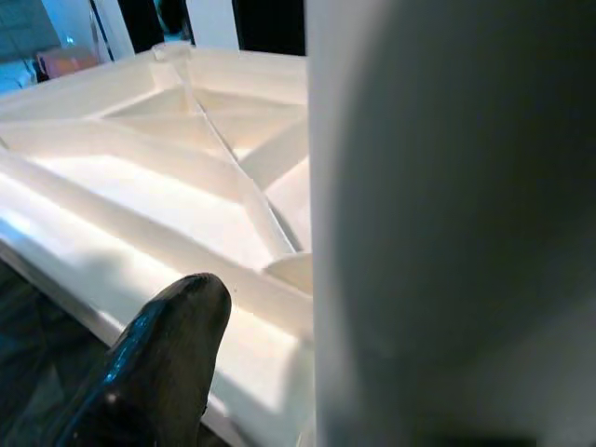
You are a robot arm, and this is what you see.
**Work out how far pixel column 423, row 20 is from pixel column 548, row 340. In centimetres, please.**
Estimated: 6.3cm.

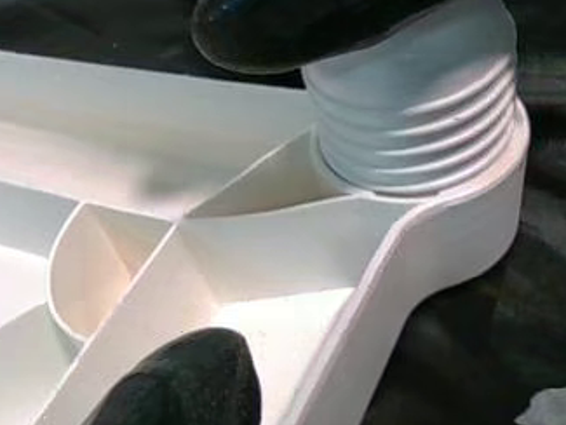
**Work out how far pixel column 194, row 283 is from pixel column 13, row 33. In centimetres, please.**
Estimated: 18.8cm.

